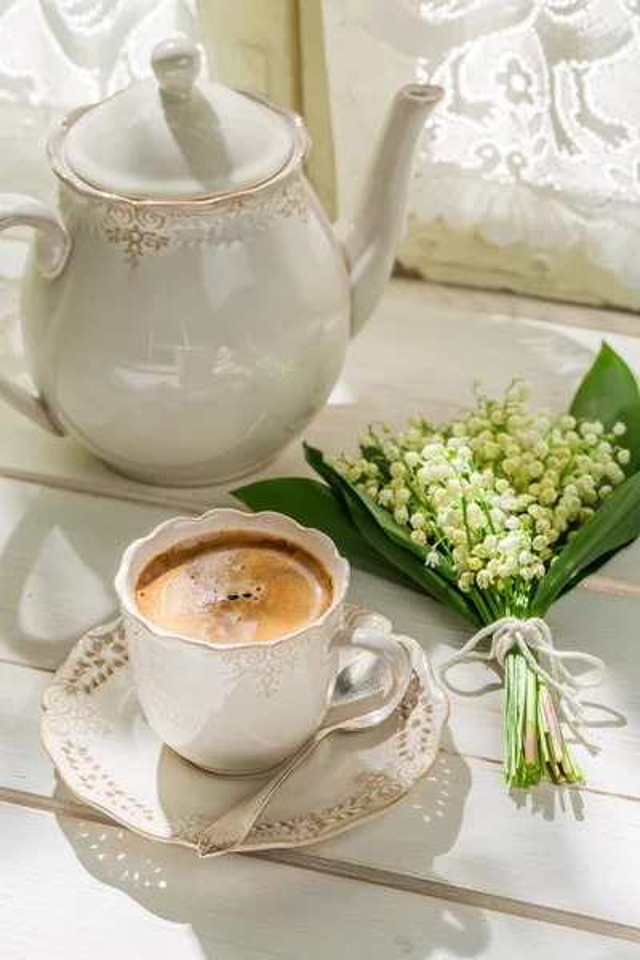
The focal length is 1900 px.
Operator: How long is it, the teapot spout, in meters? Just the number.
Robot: 0.12
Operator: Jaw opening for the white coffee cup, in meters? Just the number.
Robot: 0.09
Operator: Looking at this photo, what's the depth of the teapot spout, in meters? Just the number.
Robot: 0.86
